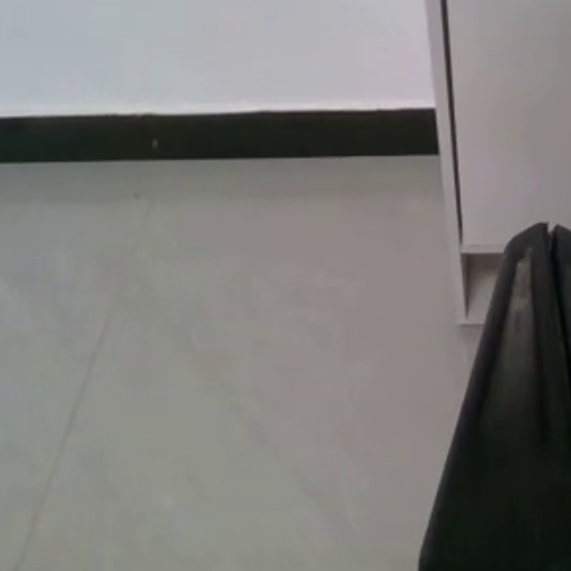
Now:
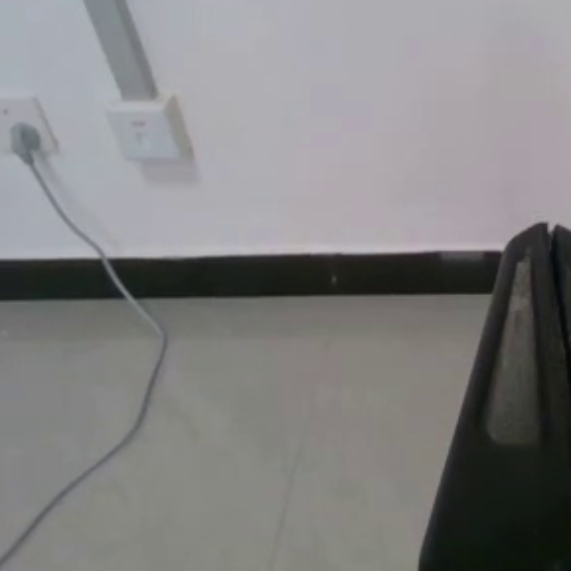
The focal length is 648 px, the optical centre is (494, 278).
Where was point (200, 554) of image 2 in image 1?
out of view
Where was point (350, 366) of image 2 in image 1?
[164, 242]
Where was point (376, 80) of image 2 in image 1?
out of view
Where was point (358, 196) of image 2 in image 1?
[150, 48]
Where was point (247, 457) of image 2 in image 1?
[42, 343]
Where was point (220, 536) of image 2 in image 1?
[4, 427]
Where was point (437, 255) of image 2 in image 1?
[265, 116]
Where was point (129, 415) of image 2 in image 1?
out of view
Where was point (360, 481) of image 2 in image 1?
[158, 368]
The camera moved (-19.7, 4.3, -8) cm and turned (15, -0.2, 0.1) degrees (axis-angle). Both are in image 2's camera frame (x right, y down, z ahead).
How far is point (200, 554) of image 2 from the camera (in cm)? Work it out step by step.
In image 1: out of view, so can't triangulate
Depth ≈ 63.5 cm
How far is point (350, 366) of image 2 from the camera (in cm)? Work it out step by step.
In image 1: (164, 242)
Lens distortion: small
Corrected for the turn = (164, 242) rotated by (-15, 0.2, -0.1) degrees = (160, 414)
Disparity in x = 160 - 350 = -190 px
Pixels from centre = 160 - 494 = -334 px
Depth = (focal length * move right - pixels from centre * move ahead) / disparity = (648 * (-19.7) - (-334) * (-8)) / (-190) = (-12765.6 - 2672) / (-190) = -15437.6 / (-190) = 81.3 cm
